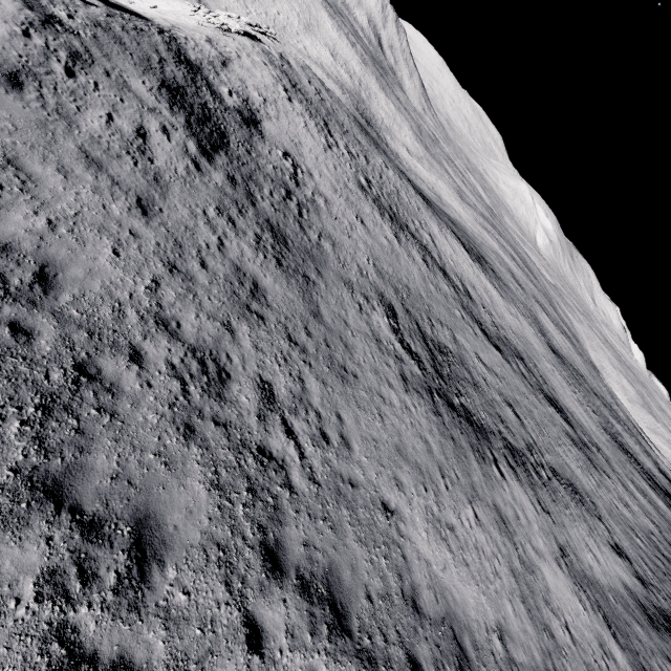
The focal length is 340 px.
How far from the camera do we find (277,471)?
26.3ft

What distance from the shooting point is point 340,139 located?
99.6ft

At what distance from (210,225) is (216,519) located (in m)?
9.42

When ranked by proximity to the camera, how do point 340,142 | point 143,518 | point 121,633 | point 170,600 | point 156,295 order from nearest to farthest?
1. point 121,633
2. point 170,600
3. point 143,518
4. point 156,295
5. point 340,142

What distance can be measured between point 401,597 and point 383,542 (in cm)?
119

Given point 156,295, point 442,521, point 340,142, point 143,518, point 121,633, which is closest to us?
point 121,633

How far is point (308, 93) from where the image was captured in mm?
31578

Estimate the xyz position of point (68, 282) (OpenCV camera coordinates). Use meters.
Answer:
(-5.87, -1.16, 7.38)

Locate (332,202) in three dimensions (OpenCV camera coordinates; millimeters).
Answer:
(-164, -8314, 21031)

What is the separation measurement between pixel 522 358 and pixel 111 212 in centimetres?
3451

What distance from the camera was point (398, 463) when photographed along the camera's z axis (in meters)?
11.0

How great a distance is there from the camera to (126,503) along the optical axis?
5699 mm

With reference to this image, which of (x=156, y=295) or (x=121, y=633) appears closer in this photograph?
(x=121, y=633)

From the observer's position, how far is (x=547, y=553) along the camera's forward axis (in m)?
14.0

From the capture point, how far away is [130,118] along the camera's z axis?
39.5 feet

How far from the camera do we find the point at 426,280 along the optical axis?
2561 centimetres

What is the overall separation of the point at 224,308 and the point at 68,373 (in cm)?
438

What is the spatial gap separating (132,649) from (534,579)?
13.5m

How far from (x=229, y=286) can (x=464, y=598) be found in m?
11.6

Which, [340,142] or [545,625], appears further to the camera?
[340,142]

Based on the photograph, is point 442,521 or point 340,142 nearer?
point 442,521

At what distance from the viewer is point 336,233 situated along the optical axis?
744 inches

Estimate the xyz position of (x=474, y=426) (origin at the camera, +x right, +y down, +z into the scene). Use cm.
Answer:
(679, 443, 1641)
